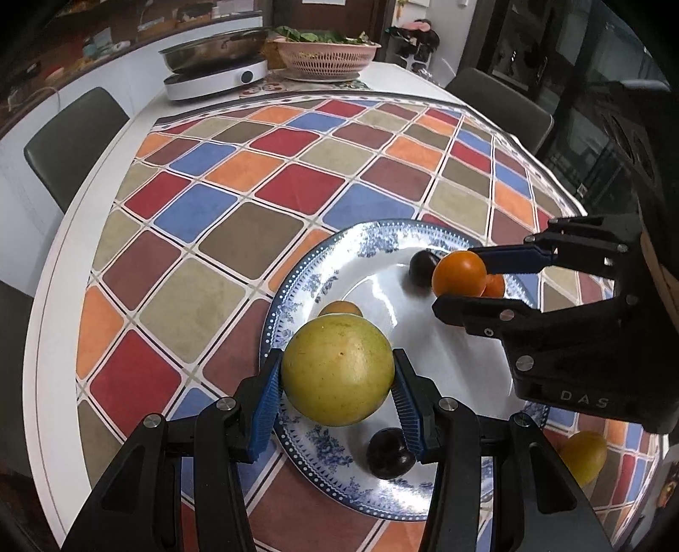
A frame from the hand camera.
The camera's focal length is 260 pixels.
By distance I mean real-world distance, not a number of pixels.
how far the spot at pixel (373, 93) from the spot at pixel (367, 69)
approx 32.6 centimeters
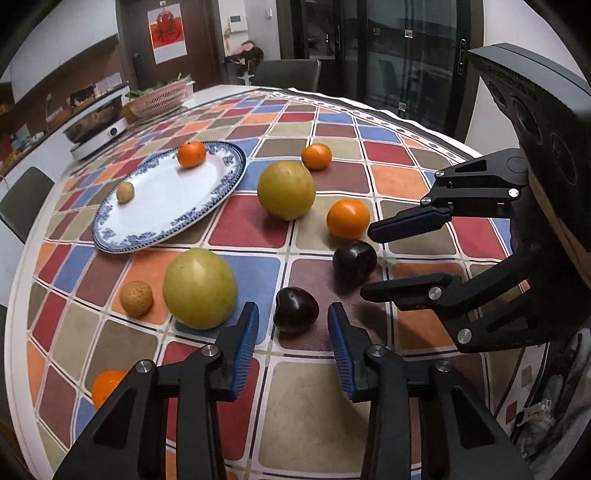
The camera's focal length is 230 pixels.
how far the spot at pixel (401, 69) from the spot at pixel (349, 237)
approx 140.5 centimeters
